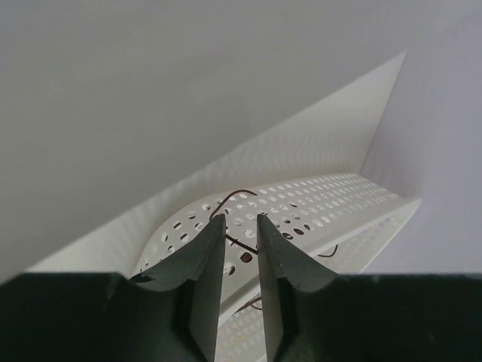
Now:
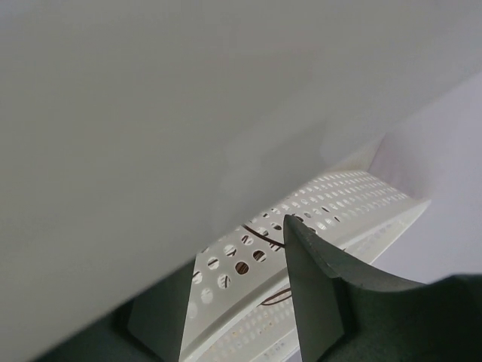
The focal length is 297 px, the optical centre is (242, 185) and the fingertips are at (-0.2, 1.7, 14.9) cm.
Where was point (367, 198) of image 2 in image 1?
[357, 199]
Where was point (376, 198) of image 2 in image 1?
[367, 198]
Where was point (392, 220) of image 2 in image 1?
[381, 219]
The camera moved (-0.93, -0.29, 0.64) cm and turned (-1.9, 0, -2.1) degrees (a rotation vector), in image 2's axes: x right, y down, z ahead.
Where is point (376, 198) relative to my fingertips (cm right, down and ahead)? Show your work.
In image 1: (367, 198)
Lens distortion: small, but the shift is too small to rely on once the turn is undone
Depth by eye ≈ 27.1 cm
Right of the camera ≈ 12.4 cm
Down from the camera ≈ 1.2 cm
Offset = (right, down, depth) − fingertips = (12.4, 1.2, 27.1) − (-0.2, 1.7, 14.9) = (12.6, -0.5, 12.2) cm
Would the fingertips close on that exact spot? no
